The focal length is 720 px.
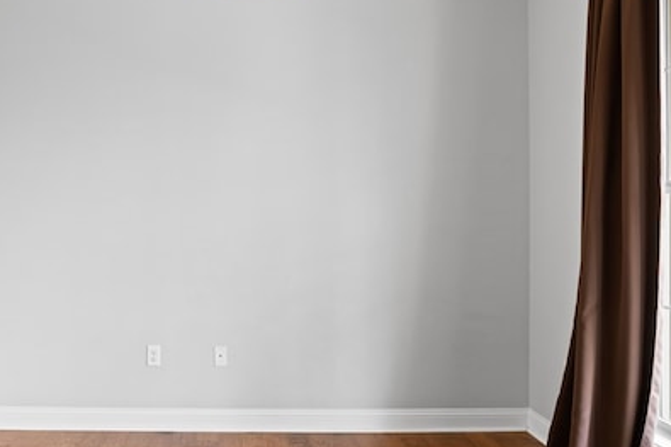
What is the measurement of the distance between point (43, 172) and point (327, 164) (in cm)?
157

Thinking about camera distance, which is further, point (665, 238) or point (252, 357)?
point (252, 357)

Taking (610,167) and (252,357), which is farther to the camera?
(252,357)

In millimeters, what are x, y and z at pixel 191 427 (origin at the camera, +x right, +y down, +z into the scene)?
(-802, 1132, 3984)

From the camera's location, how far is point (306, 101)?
403 cm

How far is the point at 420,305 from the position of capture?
406cm

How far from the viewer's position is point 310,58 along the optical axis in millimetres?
4030

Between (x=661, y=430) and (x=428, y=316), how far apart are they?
1.44m

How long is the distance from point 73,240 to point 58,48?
42.0 inches

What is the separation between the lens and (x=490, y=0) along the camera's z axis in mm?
4083

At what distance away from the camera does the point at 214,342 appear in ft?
13.2

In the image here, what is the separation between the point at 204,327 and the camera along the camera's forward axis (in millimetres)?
4014

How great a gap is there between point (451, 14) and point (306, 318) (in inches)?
74.2

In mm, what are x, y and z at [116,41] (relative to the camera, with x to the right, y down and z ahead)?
(-1214, -1006, 3983)

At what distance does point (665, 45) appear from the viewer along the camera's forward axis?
2932 millimetres

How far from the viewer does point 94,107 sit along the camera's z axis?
3977 millimetres

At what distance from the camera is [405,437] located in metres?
3.92

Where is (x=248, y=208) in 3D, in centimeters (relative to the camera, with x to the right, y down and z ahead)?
(-48, -8, 402)

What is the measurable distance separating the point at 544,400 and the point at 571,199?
1111 millimetres

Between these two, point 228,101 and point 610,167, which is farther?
point 228,101

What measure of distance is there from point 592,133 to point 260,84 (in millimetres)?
1841
